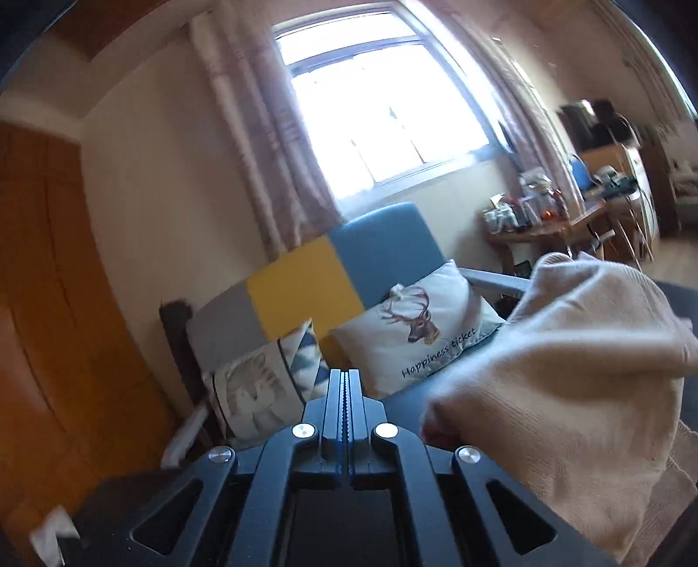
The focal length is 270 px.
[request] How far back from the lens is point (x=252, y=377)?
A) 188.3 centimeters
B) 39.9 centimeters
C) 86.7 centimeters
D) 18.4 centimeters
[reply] C)
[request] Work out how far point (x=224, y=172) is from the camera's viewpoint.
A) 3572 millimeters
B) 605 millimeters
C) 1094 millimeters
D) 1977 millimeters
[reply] C)
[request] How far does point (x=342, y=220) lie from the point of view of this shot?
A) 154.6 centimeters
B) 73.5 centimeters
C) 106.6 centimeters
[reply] C)
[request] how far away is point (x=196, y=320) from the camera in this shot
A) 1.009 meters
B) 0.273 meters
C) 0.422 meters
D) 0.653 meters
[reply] A)
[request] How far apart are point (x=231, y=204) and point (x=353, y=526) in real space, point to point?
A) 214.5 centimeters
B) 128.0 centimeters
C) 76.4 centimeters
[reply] B)
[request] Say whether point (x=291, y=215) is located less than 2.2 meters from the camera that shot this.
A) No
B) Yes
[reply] B)
